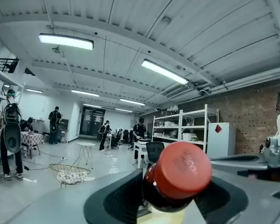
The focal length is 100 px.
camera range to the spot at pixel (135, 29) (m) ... 1.63
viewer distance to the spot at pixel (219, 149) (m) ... 1.64
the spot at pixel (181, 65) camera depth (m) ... 2.03
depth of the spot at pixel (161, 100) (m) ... 5.07
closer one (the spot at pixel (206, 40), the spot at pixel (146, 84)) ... spot at pixel (206, 40)
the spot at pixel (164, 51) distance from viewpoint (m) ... 1.83
